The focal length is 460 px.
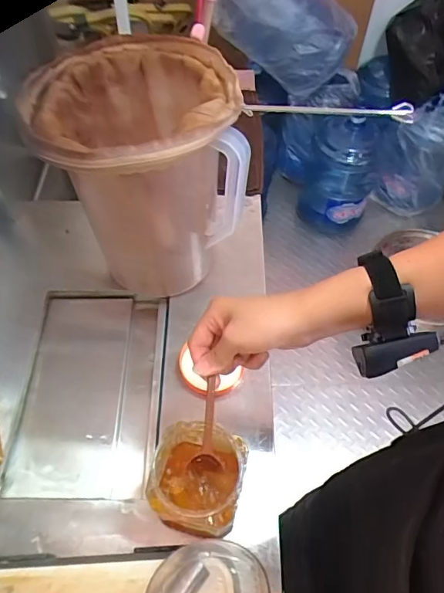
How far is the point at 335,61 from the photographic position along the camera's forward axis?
4.795 feet

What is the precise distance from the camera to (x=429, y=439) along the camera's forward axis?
16.28 inches

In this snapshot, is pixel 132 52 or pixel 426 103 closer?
pixel 132 52

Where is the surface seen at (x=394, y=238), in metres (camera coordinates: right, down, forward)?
(0.534, -0.180, 1.413)

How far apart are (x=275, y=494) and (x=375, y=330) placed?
1.017 m

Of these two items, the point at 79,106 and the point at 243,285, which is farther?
the point at 243,285

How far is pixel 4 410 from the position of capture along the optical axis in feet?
1.887

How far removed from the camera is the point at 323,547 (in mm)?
552

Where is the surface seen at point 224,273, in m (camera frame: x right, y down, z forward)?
(0.004, -0.034, 0.690)

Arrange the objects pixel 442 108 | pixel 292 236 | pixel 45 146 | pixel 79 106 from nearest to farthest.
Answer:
pixel 45 146
pixel 79 106
pixel 442 108
pixel 292 236

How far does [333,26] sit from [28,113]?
4.208ft

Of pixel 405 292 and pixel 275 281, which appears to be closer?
pixel 405 292

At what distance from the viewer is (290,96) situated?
5.236 ft

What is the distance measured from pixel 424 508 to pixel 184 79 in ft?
1.630

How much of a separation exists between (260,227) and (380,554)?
1.658 ft

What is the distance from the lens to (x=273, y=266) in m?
1.625

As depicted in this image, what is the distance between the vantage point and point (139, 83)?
550 millimetres

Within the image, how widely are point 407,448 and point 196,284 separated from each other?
0.352 metres

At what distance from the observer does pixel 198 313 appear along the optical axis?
65.3 cm

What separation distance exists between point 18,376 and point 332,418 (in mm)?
1015

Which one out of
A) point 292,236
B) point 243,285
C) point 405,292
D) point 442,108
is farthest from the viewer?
point 292,236

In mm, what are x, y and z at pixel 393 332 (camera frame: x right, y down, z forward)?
(148, 31, 393)

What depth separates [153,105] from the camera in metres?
0.568
